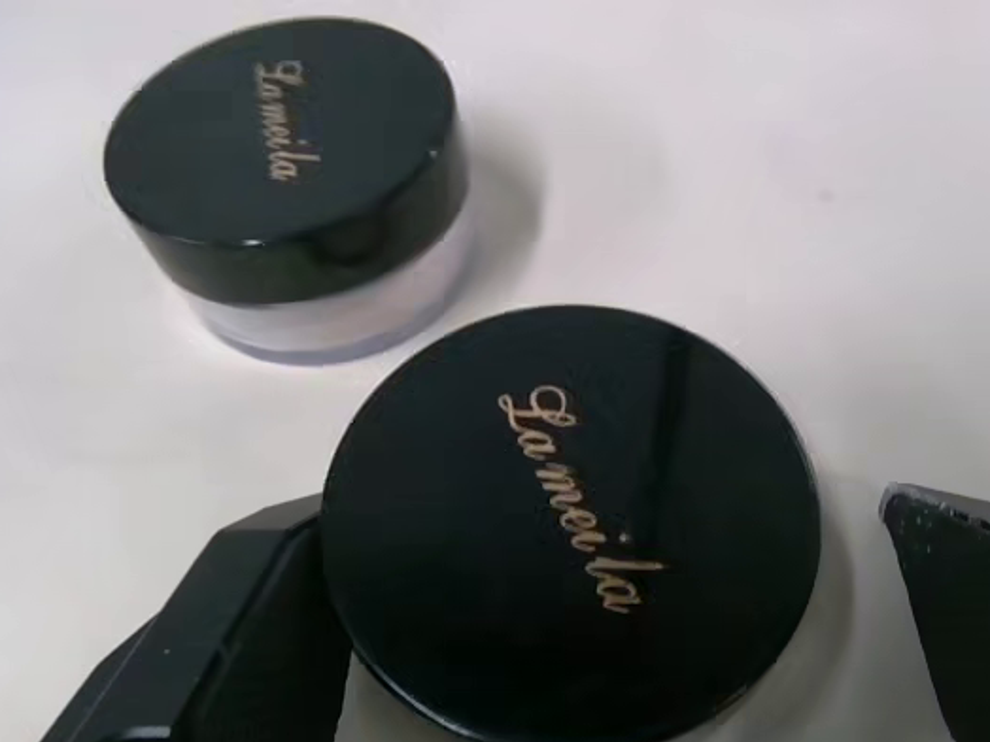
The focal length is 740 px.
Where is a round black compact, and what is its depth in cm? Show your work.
Position in the image: (571, 520)
Edge pixels: (344, 623), (798, 441)
Span in the image = sqrt((798 - 344)**2 + (623 - 441)**2) = 489 px
True span ~ 5.1 cm
Distance from the camera = focal length * true span / span in the image = 740 * 5.1 / 489 = 7.7 cm
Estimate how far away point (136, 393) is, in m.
0.115
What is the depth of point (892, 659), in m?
0.092
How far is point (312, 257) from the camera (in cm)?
9.9
